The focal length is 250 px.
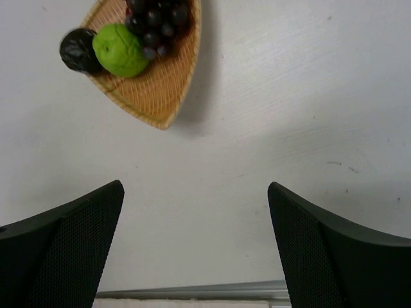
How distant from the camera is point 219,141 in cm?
34.5

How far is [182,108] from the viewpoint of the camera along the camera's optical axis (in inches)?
14.08

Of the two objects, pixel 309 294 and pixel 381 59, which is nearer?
pixel 309 294

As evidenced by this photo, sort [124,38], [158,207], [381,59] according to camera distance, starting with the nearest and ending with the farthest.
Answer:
[381,59] < [124,38] < [158,207]

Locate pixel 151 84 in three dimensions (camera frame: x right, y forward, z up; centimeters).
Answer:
(-7.5, 35.2, 10.3)

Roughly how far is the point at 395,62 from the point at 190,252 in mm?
360

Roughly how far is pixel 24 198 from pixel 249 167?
20.39 inches

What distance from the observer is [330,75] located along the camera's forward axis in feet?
0.910

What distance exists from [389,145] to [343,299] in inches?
10.12

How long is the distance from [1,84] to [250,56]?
0.521 meters

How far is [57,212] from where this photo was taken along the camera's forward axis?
9.7 cm

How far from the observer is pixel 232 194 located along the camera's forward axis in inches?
13.85

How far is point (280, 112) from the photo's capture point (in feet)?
1.005

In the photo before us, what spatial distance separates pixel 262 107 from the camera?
0.313 metres

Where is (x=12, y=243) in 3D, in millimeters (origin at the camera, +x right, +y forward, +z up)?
(-51, 65, -23)

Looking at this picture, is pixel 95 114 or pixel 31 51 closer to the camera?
pixel 95 114

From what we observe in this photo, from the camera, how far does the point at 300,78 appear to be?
290 millimetres
